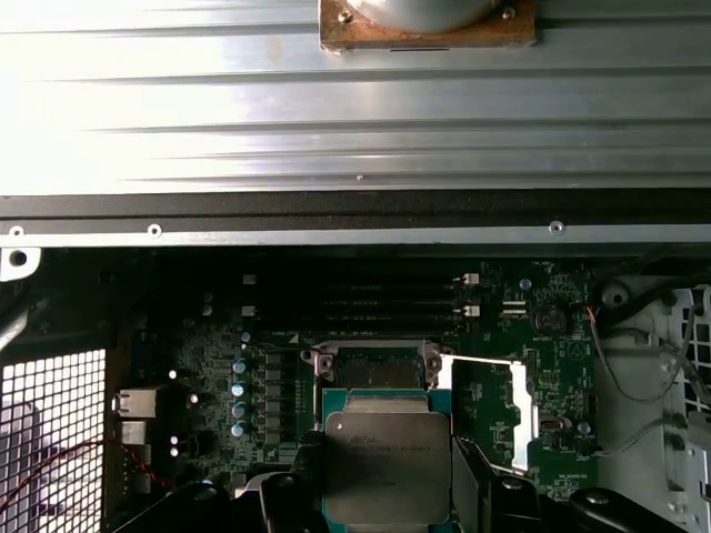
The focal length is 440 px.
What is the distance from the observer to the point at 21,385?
0.647 ft

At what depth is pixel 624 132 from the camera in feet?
1.04

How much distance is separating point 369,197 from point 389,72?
0.708 ft

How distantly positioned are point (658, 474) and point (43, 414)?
375 millimetres

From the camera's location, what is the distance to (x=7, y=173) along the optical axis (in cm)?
32.9

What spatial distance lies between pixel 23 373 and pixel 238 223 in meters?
0.14

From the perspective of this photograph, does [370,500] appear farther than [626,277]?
No

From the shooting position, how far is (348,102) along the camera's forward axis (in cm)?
32.5

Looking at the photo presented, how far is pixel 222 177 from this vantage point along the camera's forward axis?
1.063 feet

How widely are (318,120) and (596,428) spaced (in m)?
0.29

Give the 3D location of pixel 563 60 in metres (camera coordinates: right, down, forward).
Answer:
(0.154, -0.157, 0.322)

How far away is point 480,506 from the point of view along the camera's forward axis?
106mm

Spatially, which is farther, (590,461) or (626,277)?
(626,277)

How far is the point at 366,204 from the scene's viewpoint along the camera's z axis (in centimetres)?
14.9

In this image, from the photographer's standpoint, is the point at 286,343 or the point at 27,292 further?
the point at 286,343

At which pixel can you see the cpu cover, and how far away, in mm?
(522, 422), 237 mm

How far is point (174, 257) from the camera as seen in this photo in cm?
29.9

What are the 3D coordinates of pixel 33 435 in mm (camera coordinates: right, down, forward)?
(-152, 77, 205)
